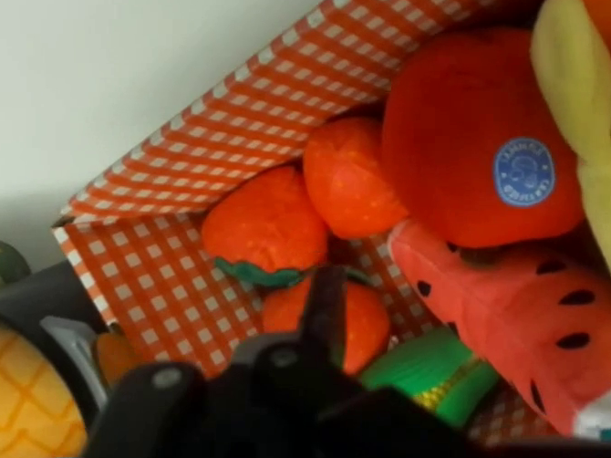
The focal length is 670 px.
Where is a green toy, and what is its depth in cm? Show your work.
Position in the image: (433, 369)
Edge pixels: (395, 348), (475, 408)
Span in the image = sqrt((475 - 395)^2 + (408 - 348)^2) = 100 px
Actual span: about 4.1 cm
Distance = focal length * actual span / span in the image = 670 * 4.1 / 100 = 27.5 cm
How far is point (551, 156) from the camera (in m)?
0.211
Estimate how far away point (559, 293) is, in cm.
22.3
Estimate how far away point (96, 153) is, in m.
0.357
